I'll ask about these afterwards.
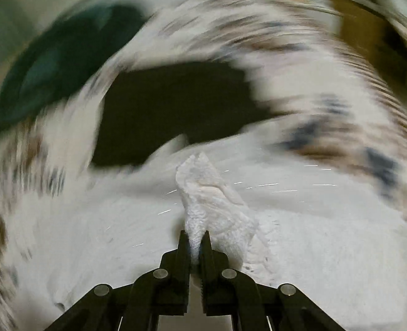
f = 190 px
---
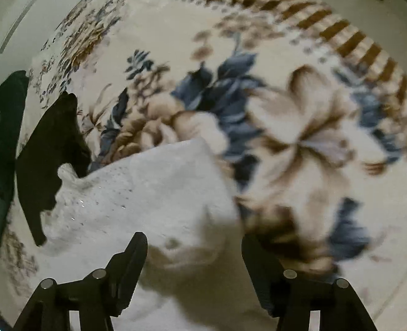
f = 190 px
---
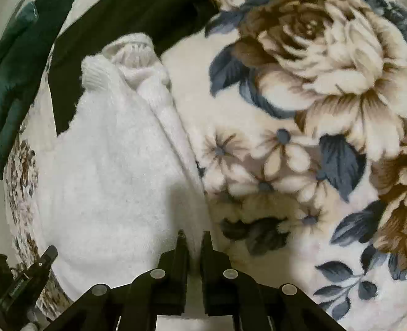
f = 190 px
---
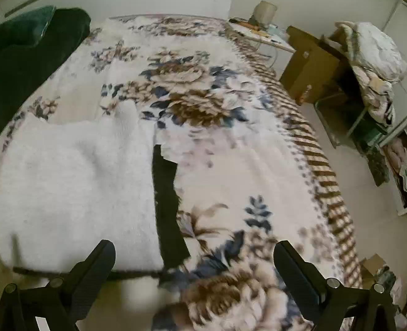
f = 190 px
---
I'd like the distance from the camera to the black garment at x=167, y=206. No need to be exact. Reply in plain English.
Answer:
The picture puts the black garment at x=167, y=206 at a depth of 25 cm.
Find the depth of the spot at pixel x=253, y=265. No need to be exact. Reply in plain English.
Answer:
The distance from the camera to the spot at pixel x=253, y=265 comes out to 24 cm.
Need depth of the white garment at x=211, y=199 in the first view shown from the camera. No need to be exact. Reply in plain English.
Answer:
The white garment at x=211, y=199 in the first view shown appears at a camera distance of 13 cm.
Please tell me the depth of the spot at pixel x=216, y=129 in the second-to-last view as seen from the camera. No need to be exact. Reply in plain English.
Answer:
Along the camera's viewing axis, the spot at pixel x=216, y=129 in the second-to-last view is 16 cm out.
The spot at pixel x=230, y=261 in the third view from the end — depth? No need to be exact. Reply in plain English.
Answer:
From the lens, the spot at pixel x=230, y=261 in the third view from the end is about 13 cm away.
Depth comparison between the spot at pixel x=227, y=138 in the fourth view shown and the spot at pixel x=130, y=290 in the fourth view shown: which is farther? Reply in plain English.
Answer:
Out of the spot at pixel x=227, y=138 in the fourth view shown and the spot at pixel x=130, y=290 in the fourth view shown, the one further from the camera is the spot at pixel x=227, y=138 in the fourth view shown.
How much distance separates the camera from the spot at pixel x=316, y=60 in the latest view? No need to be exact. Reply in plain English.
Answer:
The estimated depth of the spot at pixel x=316, y=60 in the latest view from the camera is 107 cm.
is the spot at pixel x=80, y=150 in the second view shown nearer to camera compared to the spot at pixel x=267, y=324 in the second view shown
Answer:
no
